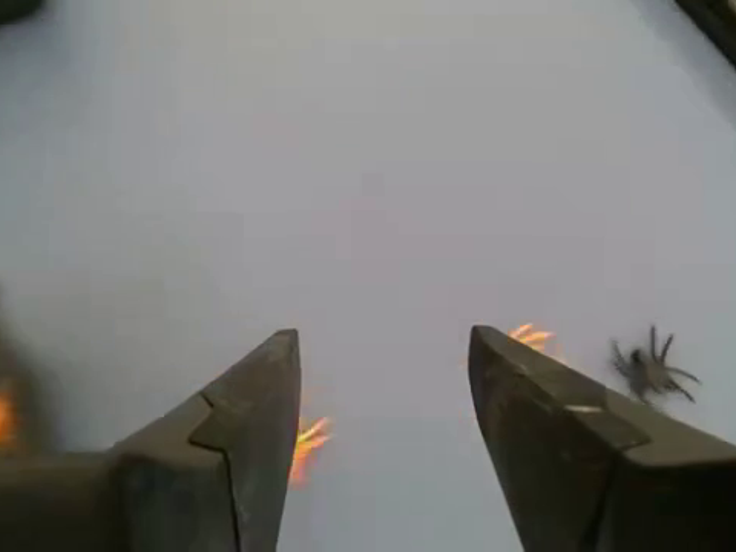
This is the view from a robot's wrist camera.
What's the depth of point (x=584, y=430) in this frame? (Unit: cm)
Around 6.7 cm.
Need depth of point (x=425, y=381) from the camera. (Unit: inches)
Around 7.9 in.
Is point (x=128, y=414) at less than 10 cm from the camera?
No.
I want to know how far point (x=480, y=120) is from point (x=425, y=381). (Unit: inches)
Around 5.3 in.
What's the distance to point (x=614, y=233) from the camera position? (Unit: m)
Around 0.235 m.
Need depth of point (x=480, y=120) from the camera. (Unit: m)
Around 0.252 m.
